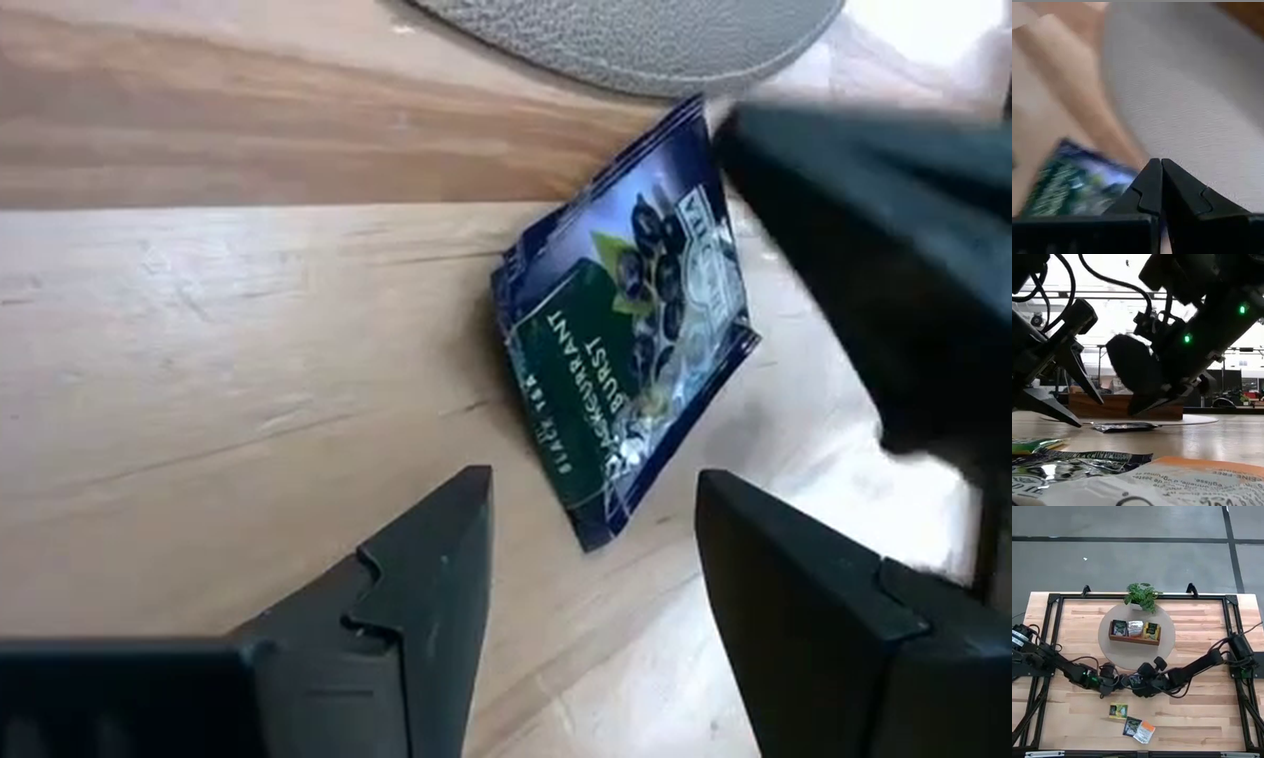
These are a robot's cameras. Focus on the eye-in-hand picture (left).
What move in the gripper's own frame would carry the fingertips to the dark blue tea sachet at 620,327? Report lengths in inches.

right by 0.1 inches, up by 0.9 inches, forward by 1.0 inches

